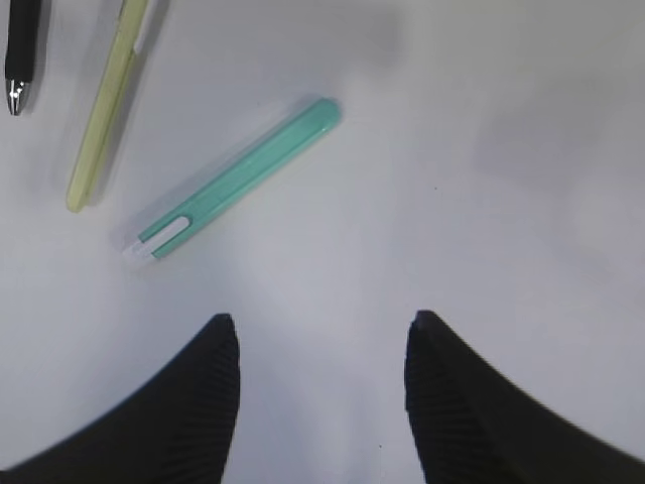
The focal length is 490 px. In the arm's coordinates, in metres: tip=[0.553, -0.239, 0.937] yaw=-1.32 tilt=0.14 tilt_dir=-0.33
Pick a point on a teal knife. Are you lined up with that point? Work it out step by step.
Teal knife: at (237, 179)
Where the gripper would land: (292, 188)
Gap right in the picture ≈ -0.027 m
Gap up in the picture ≈ 0.007 m
Picture right, in the arm's axes = (cos(yaw), sin(yaw)) = (cos(-1.32), sin(-1.32)) = (0.248, -0.969)
Picture up, in the arm's axes = (-sin(yaw), cos(yaw)) = (0.969, 0.248)
Move = gap right × picture right + gap up × picture up = -0.027 × (0.248, -0.969) + 0.007 × (0.969, 0.248) = (0.000, 0.028) m
Goal = tip + move = (0.553, -0.239) + (0.000, 0.028) = (0.553, -0.211) m
Length of the move = √(0.000² + 0.028²) = 0.028 m
Lined up (within 0.02 m)? 0.028 ≥ 0.02, so no
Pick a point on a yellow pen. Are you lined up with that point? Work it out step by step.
Yellow pen: at (105, 105)
Where the gripper would land: (292, 188)
Gap right in the picture ≈ -0.085 m
Gap up in the picture ≈ 0.043 m
Picture right, in the arm's axes = (cos(yaw), sin(yaw)) = (cos(-1.32), sin(-1.32)) = (0.248, -0.969)
Picture up, in the arm's axes = (-sin(yaw), cos(yaw)) = (0.969, 0.248)
Move = gap right × picture right + gap up × picture up = -0.085 × (0.248, -0.969) + 0.043 × (0.969, 0.248) = (0.021, 0.093) m
Goal = tip + move = (0.553, -0.239) + (0.021, 0.093) = (0.574, -0.146) m
Length of the move = √(0.021² + 0.093²) = 0.095 m
Lined up (within 0.02 m)? 0.095 ≥ 0.02, so no
